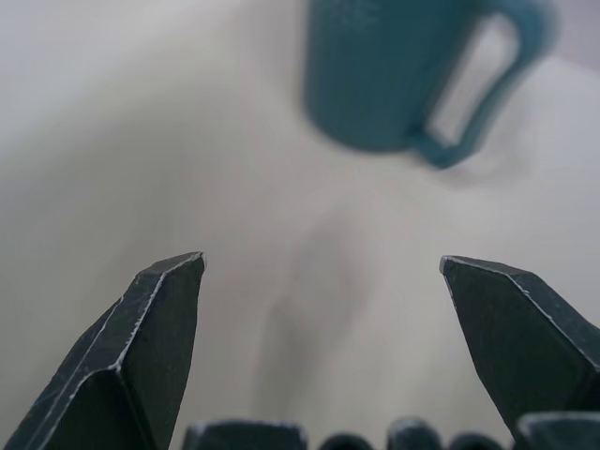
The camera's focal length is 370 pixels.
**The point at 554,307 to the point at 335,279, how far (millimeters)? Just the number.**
97

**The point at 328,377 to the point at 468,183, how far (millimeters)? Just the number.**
120

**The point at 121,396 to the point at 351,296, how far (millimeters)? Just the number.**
110

